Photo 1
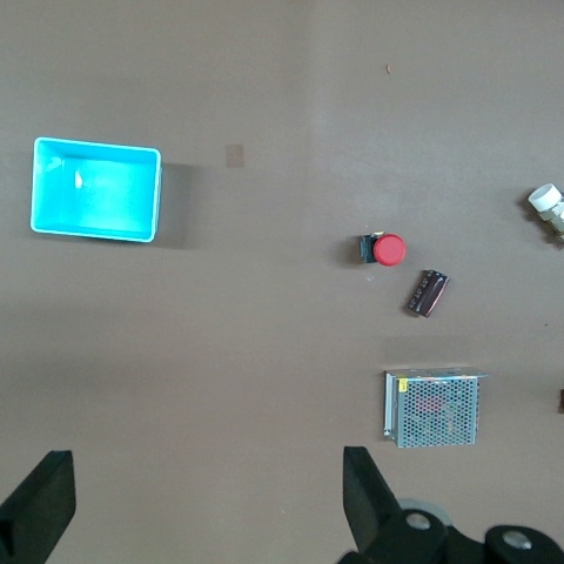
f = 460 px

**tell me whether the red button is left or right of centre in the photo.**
right

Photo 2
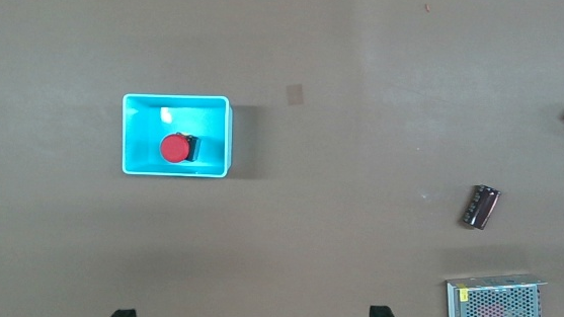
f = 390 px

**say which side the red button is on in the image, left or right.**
left

